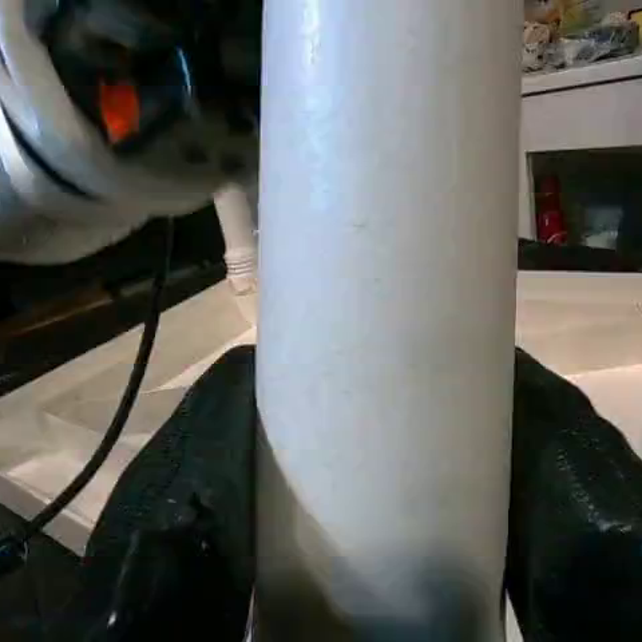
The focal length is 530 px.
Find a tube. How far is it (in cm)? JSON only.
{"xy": [389, 141], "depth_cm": 7.0}
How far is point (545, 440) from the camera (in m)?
0.075
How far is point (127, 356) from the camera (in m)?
0.477
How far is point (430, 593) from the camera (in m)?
0.073
